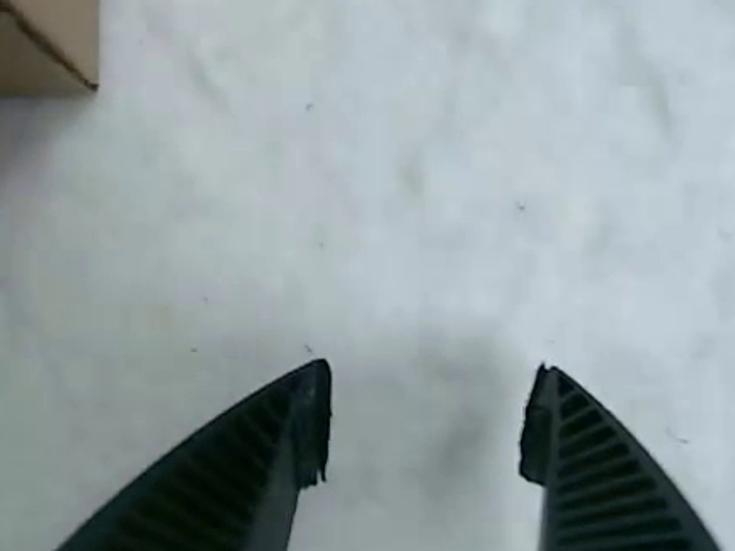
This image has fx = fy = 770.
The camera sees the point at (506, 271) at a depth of 154 mm.
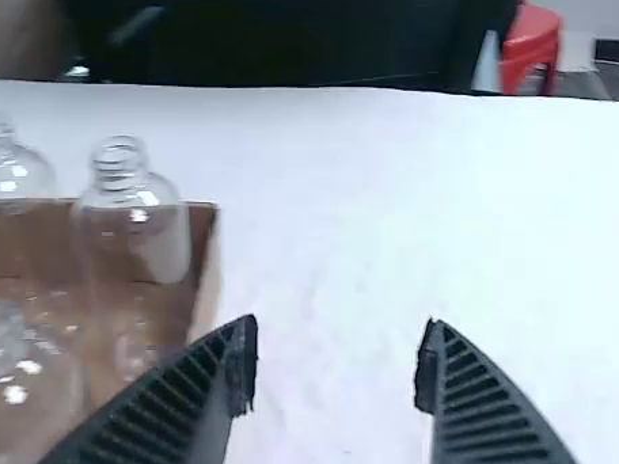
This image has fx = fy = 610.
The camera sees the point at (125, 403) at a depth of 101 mm.
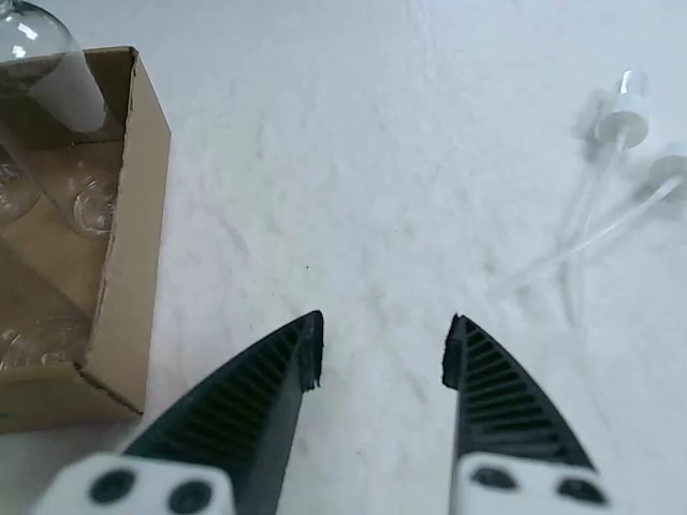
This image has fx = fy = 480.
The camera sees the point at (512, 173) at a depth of 260 mm.
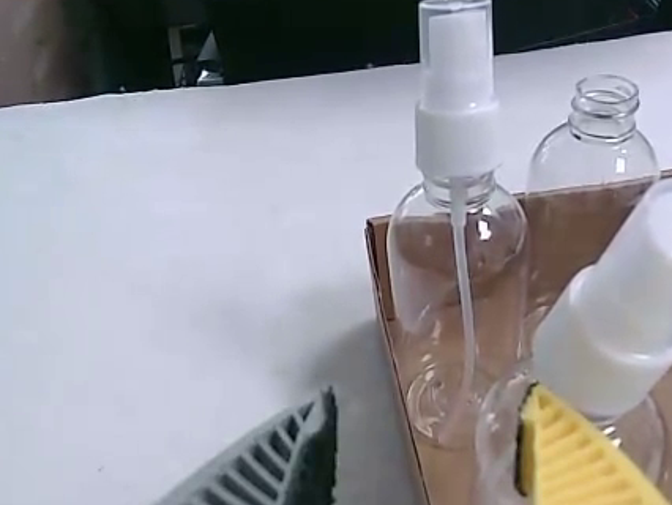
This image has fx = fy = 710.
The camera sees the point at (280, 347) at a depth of 308 mm.
